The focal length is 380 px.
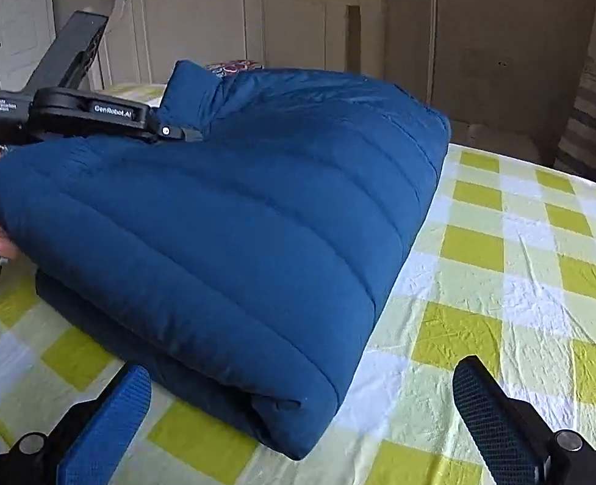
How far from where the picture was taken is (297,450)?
14.8 cm

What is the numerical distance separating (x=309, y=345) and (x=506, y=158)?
484 mm

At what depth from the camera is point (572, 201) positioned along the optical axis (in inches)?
15.02

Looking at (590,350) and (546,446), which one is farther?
(590,350)

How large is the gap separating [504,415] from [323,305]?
0.095 m

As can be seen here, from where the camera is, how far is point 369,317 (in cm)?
18.2

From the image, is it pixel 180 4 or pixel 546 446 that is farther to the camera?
pixel 180 4

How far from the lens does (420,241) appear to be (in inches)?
12.29

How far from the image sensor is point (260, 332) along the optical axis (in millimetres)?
146

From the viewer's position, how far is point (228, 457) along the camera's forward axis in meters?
0.165

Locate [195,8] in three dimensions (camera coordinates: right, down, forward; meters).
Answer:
(-0.400, -0.910, 1.226)

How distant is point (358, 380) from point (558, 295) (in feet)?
0.601

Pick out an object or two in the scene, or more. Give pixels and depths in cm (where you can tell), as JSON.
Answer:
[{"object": "white headboard", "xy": [237, 2], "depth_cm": 115.6}, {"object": "checked sheet", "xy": [548, 283], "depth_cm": 25.9}, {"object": "jacket", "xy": [231, 234]}]

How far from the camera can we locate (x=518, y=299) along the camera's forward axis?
0.808 ft

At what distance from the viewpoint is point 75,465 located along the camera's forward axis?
0.062 meters

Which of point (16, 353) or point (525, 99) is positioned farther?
point (525, 99)

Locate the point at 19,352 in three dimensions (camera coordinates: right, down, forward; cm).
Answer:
(-19.7, 7.4, 20.4)

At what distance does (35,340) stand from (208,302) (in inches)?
6.67
